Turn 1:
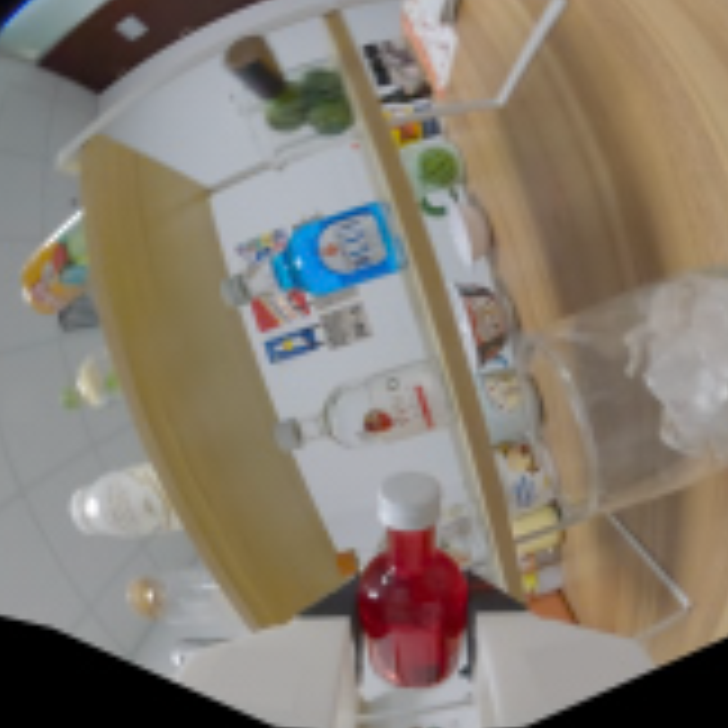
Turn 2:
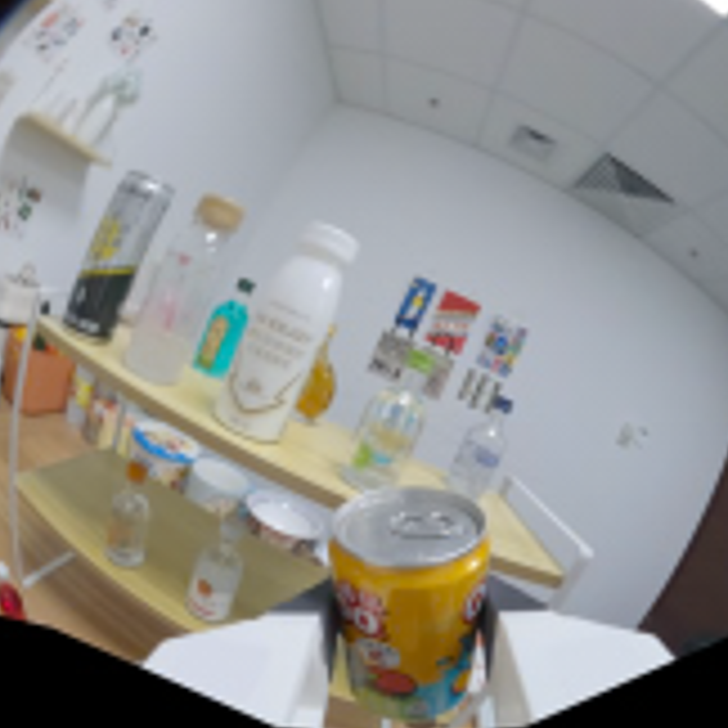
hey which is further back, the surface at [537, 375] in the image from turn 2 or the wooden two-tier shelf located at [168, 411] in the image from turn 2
surface at [537, 375] in the image from turn 2
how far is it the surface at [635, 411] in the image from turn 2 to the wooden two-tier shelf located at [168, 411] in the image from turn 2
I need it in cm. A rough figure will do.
248
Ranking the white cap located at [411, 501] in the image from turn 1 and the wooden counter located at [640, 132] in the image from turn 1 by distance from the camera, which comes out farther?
wooden counter
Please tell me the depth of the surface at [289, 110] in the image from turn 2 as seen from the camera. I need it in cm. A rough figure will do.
172
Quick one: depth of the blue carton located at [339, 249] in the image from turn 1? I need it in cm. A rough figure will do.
18
